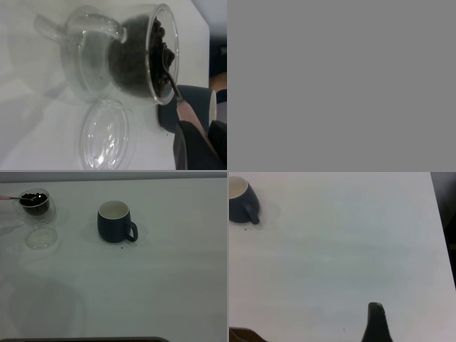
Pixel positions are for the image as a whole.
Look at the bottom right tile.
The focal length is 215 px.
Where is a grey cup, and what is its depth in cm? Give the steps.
Position in the image: (239, 205)
Endpoints: (244, 179), (244, 222)
Size in the image = 222 - 179 = 43 px
Physical size ~ 10.6 cm
Depth = focal length * physical size / size in the image = 215 * 10.6 / 43 = 53.0 cm
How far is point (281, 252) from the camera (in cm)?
52.5
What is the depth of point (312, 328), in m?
0.442
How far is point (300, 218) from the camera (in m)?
0.578
